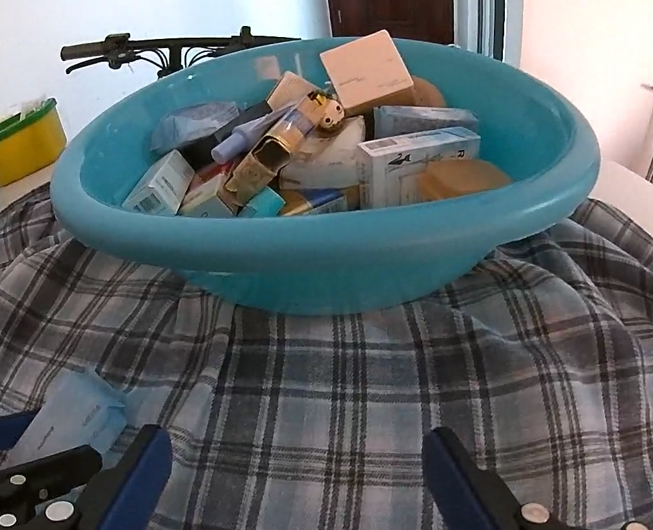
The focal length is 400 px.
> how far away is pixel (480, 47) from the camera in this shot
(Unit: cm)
Approximately 250.9cm.
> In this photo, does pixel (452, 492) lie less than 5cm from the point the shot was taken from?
No.
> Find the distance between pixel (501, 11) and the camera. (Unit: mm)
Approximately 1781mm.
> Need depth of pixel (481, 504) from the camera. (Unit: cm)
Approximately 6.5cm.
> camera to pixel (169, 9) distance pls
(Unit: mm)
Approximately 1221mm.
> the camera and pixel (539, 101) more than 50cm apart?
No.
